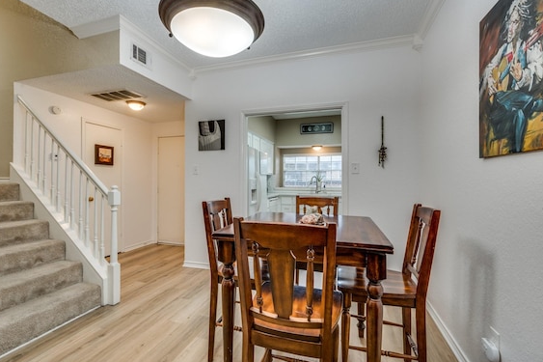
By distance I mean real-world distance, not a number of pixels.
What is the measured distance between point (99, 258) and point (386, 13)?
361 cm

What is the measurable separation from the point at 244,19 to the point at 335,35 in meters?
1.72

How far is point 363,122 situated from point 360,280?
194cm

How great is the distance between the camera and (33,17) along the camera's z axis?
9.47ft

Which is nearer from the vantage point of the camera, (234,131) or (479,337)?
(479,337)

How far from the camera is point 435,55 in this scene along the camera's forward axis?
2383 millimetres

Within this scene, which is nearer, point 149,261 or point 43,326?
point 43,326

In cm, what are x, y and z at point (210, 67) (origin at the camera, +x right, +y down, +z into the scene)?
(-81, -150, 343)

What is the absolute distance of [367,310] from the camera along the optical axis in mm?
1279

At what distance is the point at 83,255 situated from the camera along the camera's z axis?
2.49m

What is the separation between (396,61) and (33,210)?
14.0 feet

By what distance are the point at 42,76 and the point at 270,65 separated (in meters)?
2.55

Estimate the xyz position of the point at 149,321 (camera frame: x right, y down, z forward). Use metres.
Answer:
(-1.03, 1.18, 2.16)

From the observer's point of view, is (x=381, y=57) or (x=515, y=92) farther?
(x=381, y=57)

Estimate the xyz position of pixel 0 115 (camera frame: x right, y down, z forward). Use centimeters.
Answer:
(-317, -77, 296)

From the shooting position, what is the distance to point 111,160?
157 inches

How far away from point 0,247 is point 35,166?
1046 millimetres

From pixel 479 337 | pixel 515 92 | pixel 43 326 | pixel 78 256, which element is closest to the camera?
pixel 515 92

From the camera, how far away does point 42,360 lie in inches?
65.4

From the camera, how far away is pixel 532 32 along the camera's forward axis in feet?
3.69

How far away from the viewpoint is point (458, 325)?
1804 mm

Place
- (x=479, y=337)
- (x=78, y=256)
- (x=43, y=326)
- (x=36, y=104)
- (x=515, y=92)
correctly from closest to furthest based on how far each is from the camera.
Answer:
(x=515, y=92), (x=479, y=337), (x=43, y=326), (x=78, y=256), (x=36, y=104)

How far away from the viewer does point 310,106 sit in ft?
10.3
